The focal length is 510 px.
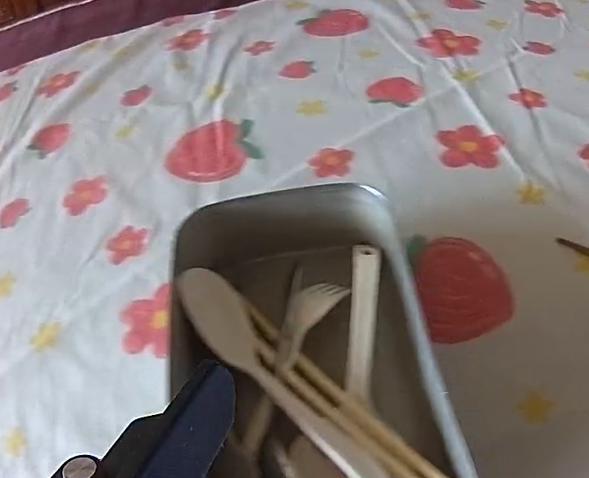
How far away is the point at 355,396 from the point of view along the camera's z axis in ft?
0.790

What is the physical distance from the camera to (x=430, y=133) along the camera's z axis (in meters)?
0.392

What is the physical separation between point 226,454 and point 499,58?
0.442m

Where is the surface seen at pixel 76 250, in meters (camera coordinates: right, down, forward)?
(-0.168, 0.010, 0.360)

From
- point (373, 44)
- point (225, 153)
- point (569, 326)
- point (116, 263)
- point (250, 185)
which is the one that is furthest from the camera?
point (373, 44)

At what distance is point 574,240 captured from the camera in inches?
11.79

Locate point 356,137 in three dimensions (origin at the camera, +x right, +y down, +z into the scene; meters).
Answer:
(0.049, -0.082, 0.398)

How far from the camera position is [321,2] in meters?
0.592

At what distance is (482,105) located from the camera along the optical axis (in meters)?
0.410

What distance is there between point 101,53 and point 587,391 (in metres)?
0.625

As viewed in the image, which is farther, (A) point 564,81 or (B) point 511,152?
(A) point 564,81

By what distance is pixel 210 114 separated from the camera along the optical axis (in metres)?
0.447

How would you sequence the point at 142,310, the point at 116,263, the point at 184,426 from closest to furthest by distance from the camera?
the point at 184,426 → the point at 142,310 → the point at 116,263

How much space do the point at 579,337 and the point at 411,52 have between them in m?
0.342

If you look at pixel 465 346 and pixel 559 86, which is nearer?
pixel 465 346

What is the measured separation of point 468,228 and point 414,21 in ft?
1.063

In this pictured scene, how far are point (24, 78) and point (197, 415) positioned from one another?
638mm

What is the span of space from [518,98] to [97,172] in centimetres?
38.3

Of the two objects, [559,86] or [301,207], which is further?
[559,86]

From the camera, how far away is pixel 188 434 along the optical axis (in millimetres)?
99

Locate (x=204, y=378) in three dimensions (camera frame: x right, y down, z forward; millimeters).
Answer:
(-22, 31, 111)

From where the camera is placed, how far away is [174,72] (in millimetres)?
514

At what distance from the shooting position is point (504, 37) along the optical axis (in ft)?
1.615
